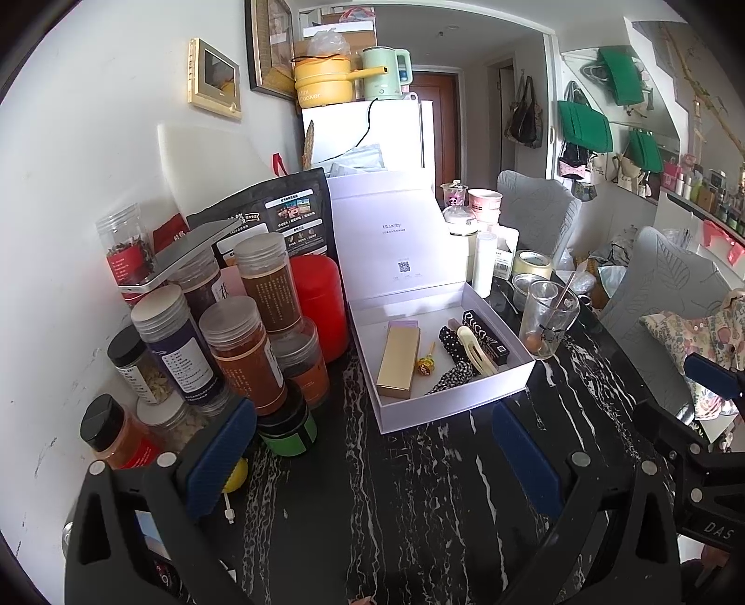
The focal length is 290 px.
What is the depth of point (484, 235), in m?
0.51
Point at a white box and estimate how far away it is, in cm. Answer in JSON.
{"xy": [399, 272], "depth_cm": 50.4}
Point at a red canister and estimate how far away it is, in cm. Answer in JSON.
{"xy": [316, 276], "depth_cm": 38.0}
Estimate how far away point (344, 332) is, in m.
0.45
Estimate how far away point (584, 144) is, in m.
1.25
